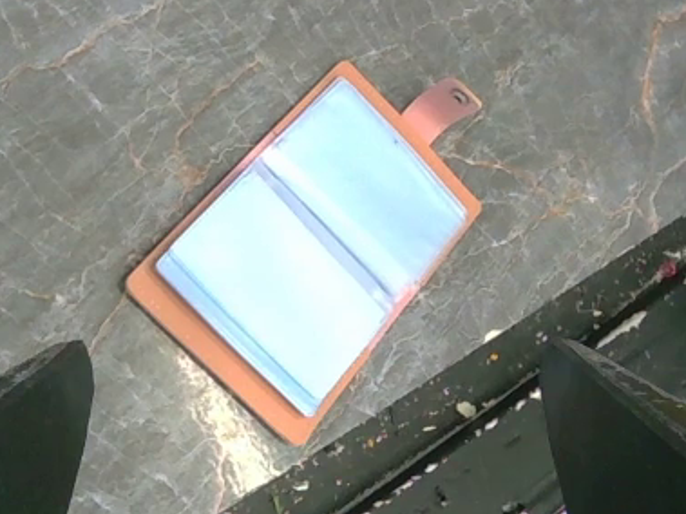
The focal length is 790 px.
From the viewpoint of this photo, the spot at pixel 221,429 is 33.2 centimetres away.
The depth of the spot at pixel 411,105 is 40.0 centimetres.
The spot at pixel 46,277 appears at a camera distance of 31.0 centimetres.
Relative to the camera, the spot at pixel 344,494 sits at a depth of 36.0 centimetres.
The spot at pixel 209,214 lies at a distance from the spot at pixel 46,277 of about 7.1 centimetres.
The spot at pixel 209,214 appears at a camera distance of 33.5 centimetres.
